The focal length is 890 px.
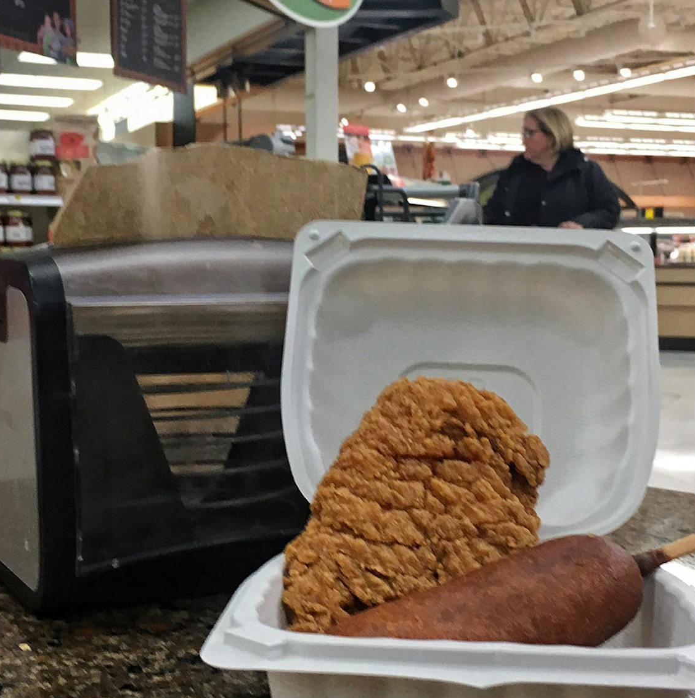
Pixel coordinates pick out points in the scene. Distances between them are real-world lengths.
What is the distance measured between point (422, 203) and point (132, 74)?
142cm

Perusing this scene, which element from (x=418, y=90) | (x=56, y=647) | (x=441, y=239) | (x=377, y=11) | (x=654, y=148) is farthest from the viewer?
(x=654, y=148)

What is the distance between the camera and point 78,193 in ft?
2.64

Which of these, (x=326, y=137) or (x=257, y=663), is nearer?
(x=257, y=663)

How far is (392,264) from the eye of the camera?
0.82 m

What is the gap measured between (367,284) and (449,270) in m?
0.08

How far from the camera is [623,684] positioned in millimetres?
423

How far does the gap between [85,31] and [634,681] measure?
20.7ft

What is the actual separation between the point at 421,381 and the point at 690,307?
807 centimetres

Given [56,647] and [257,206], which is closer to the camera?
[56,647]

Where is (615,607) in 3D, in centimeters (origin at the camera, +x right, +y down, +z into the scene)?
(17, 16, 55)

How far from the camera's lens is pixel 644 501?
1200 mm

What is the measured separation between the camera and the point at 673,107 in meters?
17.2

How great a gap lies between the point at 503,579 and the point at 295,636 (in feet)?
0.50

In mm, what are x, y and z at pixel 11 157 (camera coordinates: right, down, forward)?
(-1979, -1126, 5298)

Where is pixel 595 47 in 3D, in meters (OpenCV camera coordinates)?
(3.25, -3.95, 11.65)

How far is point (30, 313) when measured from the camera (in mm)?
705

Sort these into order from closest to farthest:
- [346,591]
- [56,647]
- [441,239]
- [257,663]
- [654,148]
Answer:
[257,663], [346,591], [56,647], [441,239], [654,148]

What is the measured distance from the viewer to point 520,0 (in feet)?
36.9

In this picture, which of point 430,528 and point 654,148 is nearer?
point 430,528

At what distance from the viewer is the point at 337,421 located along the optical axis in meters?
0.80

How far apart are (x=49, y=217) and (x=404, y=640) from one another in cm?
497

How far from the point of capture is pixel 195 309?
0.76m
